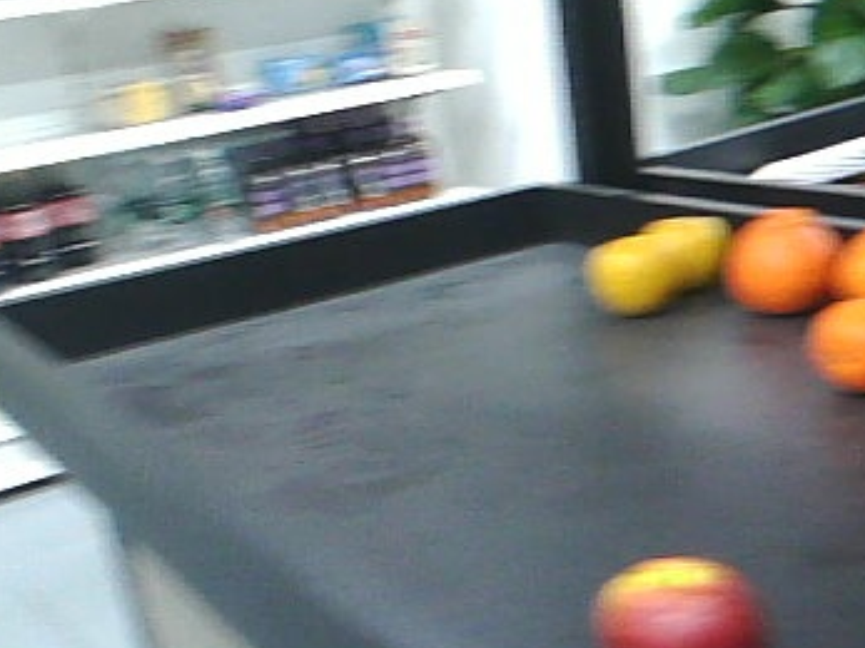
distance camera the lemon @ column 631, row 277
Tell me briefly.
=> The camera is separated from the lemon @ column 631, row 277 by 1.187 m.
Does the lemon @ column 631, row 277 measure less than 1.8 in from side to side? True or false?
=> False
